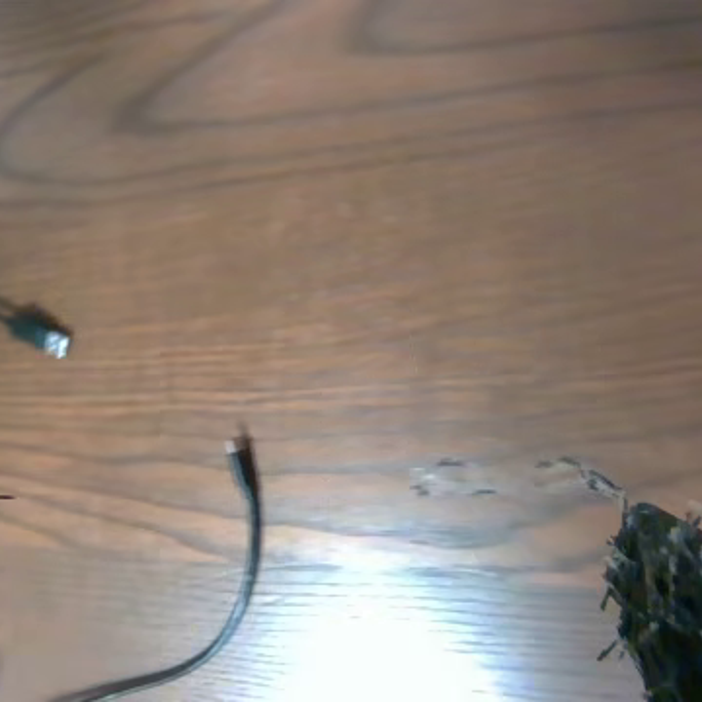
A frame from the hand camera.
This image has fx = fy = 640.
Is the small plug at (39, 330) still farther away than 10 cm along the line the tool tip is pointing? yes
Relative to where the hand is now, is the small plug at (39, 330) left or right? Left, judging by the image.
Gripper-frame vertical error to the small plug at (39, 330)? The gripper should go 7.6 cm down.
